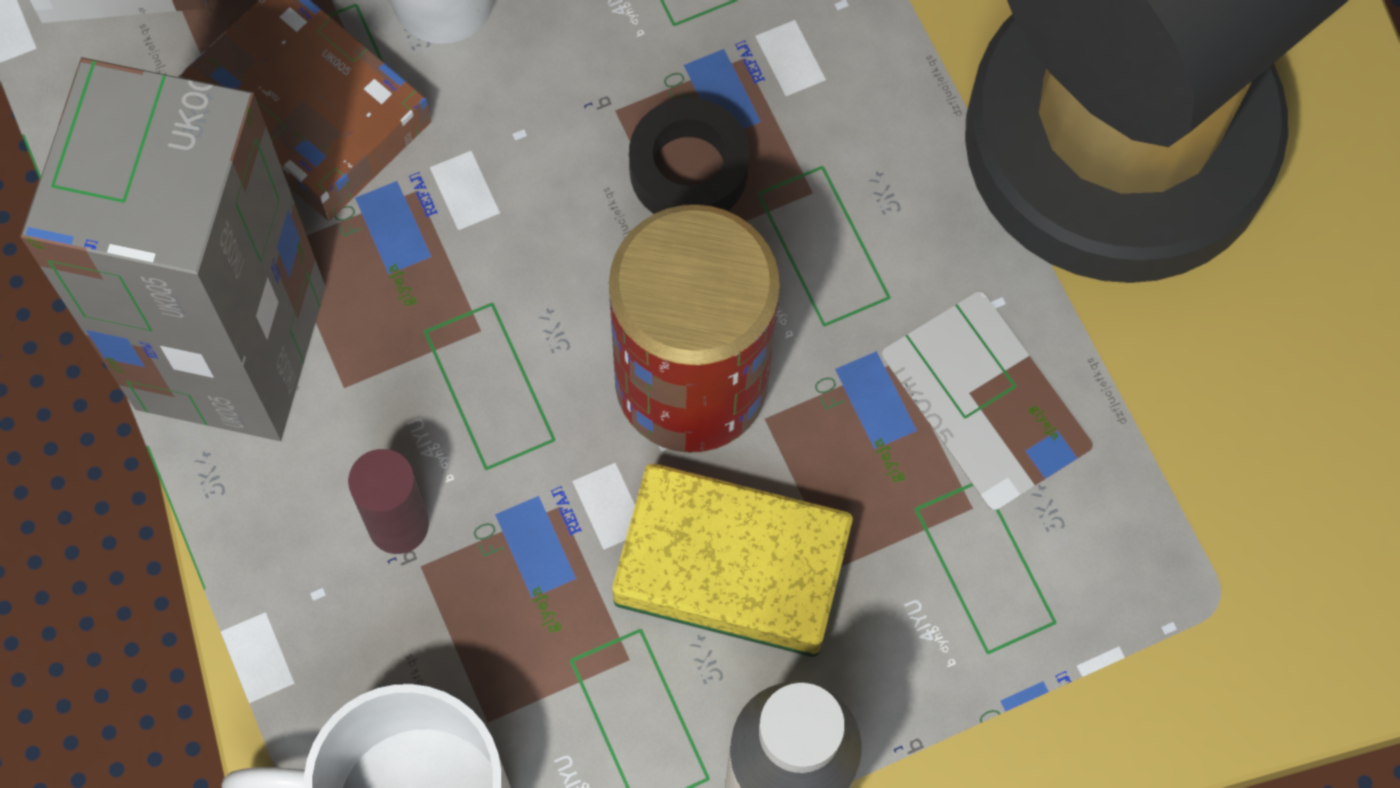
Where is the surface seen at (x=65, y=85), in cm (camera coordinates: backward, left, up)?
(-109.0, 28.5, 13.9)

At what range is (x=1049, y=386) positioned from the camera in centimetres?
104.9

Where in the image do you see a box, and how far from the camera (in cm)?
(178,246), 85.5 cm

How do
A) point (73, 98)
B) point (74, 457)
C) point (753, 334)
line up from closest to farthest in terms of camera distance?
point (73, 98), point (753, 334), point (74, 457)

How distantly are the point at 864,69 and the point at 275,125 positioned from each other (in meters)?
0.264

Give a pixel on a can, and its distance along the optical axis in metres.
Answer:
[692,326], 0.926 metres

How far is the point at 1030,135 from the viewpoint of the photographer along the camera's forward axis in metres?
1.049

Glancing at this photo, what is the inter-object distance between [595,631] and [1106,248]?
27.1cm

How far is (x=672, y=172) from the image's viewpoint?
1080 mm

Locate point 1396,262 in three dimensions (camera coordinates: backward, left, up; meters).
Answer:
(-1.071, -0.308, 0.058)

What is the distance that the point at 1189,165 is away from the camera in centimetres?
102.6

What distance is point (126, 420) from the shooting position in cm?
185.7

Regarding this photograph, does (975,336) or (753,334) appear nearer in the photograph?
(753,334)

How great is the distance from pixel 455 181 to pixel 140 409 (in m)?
0.170

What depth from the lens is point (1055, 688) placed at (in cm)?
100.7

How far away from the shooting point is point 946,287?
3.490 ft

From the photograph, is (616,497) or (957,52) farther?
(957,52)

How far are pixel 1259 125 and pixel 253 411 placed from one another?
1.470 feet

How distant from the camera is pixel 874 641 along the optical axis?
3.322 feet
